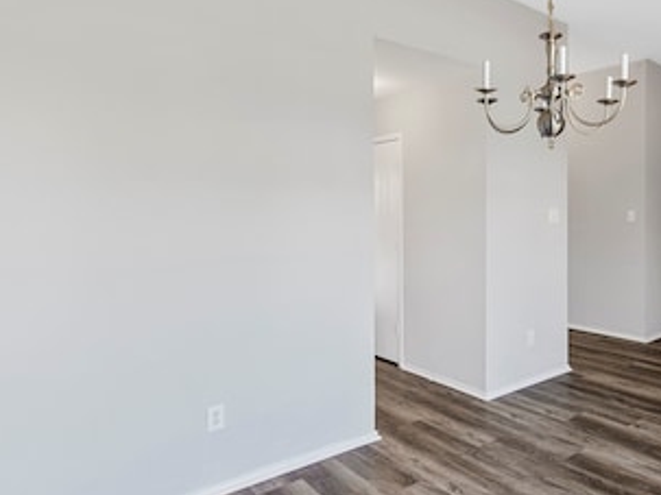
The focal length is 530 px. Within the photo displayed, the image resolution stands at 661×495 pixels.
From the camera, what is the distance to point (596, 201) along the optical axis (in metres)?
5.22

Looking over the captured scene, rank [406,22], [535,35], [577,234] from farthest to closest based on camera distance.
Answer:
[577,234] → [535,35] → [406,22]

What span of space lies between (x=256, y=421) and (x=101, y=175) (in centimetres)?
139

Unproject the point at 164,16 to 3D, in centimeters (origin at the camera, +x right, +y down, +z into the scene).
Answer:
(-70, -105, 258)

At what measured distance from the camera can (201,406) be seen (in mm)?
2807

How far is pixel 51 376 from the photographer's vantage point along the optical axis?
251 centimetres

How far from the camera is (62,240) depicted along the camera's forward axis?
2.47m

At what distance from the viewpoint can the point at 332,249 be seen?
10.1 ft

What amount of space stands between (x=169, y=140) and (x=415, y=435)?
2148mm

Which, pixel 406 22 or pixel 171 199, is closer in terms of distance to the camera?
pixel 171 199

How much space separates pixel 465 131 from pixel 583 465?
7.58ft

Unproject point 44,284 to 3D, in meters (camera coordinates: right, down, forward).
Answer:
(-1.06, 0.13, 2.46)

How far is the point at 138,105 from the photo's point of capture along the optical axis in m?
2.56

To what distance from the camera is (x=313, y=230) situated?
118 inches

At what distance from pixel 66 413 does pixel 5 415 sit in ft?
0.63

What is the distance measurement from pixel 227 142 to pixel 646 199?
13.6ft

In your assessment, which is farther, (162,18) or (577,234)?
(577,234)

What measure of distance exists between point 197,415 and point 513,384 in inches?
89.2

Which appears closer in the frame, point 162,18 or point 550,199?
point 162,18

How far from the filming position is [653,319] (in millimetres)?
4865

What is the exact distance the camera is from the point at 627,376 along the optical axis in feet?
12.9

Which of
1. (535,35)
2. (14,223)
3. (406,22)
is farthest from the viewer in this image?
(535,35)

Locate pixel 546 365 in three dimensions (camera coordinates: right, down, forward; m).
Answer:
(1.76, 0.96, 4.07)
